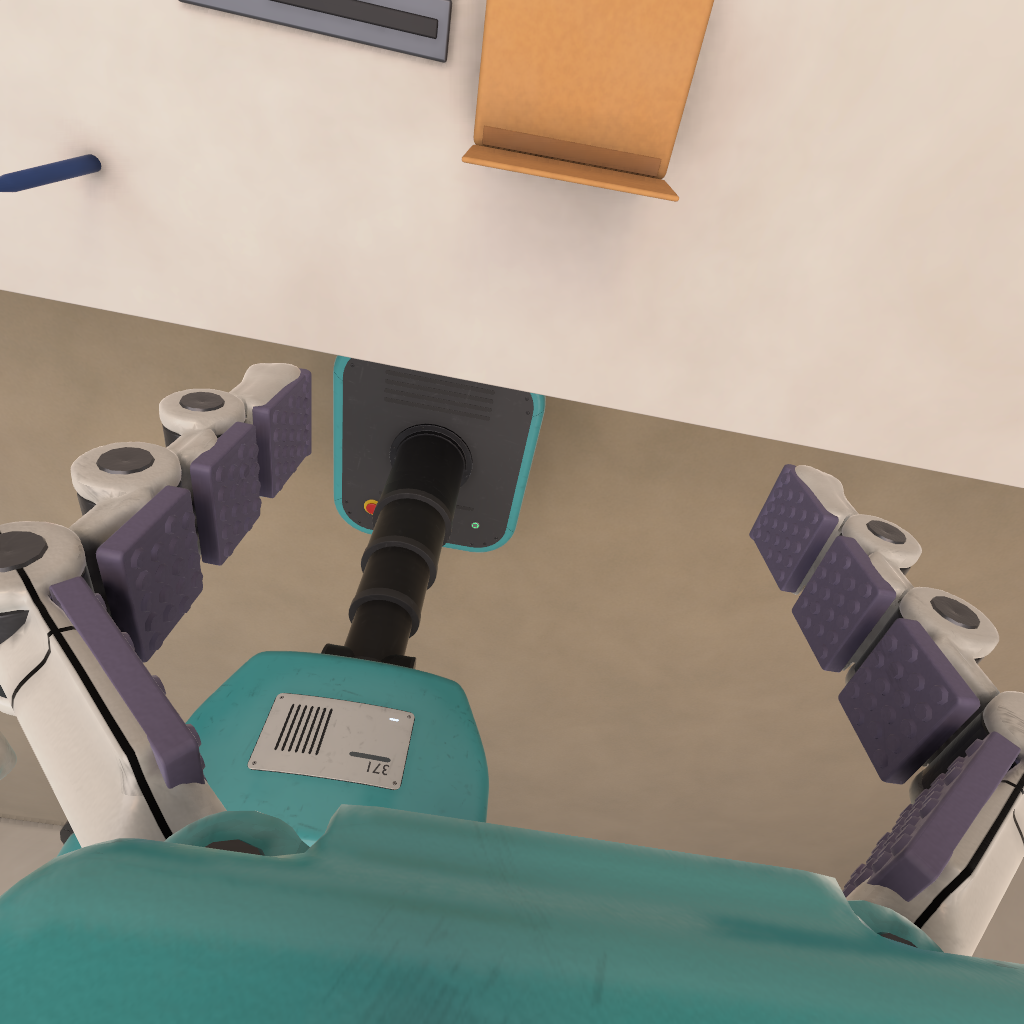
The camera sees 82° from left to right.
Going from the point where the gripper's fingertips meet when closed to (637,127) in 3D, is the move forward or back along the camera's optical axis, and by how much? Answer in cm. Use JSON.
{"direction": "forward", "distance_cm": 31.3}

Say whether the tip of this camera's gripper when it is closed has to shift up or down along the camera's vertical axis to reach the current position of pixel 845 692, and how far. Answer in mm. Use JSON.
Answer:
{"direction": "down", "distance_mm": 48}

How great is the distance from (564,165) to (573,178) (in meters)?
0.046

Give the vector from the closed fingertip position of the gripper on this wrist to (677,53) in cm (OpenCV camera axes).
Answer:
(11.3, -32.2, 28.4)

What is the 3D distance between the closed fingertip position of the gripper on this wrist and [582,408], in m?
1.454

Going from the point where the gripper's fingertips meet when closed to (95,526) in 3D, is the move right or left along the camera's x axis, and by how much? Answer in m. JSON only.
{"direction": "left", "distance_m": 0.068}

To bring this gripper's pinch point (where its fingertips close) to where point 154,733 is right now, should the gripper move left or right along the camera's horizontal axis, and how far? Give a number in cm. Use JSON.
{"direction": "left", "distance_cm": 4.4}

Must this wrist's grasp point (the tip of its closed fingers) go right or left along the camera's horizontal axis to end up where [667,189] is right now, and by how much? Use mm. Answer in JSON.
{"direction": "right", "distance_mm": 109}

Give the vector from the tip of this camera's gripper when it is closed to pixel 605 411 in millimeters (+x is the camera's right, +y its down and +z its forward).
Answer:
(240, -253, 1421)

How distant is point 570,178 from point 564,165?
1.82 inches

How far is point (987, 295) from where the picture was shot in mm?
638

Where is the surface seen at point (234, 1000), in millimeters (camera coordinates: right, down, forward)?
(-15, 27, 33)

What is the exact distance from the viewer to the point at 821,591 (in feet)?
0.402

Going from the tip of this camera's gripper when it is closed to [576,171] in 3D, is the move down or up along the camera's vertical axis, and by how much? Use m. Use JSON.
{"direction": "up", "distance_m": 0.243}

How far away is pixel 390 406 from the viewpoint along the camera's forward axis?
132.6cm

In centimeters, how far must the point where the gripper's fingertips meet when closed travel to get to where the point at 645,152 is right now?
43.4

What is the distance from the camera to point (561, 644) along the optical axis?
7.091 feet

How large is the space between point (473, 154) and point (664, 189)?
0.144m

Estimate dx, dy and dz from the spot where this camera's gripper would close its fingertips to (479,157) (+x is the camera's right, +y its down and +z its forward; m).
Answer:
(-0.032, -0.242, 0.278)

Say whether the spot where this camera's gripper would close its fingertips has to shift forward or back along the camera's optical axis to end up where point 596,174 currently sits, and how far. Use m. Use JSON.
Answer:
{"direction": "forward", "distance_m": 0.300}
